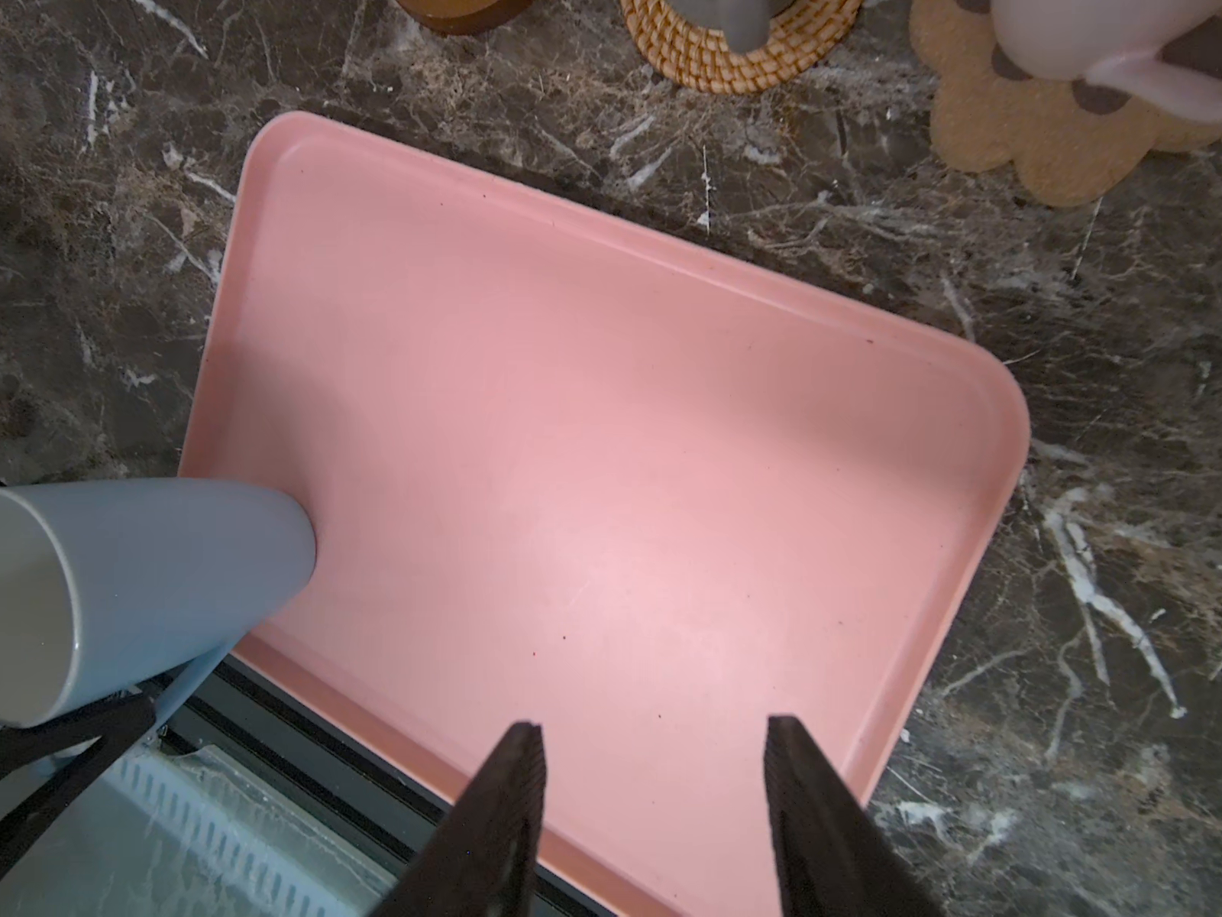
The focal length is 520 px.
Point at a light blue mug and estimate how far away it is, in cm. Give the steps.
Location: (122, 587)
Endpoints: (116, 480), (130, 685)
Size in pixels = √((130 - 116)² + (685 - 480)²) = 205 px
Actual size ≈ 7.8 cm
Distance from the camera = focal length × actual size / size in pixels = 520 × 7.8 / 205 = 19.8 cm
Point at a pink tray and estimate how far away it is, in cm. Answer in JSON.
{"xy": [597, 476], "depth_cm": 23.6}
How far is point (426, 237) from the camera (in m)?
0.252
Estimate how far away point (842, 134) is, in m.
0.205
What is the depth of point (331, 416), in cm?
27.2
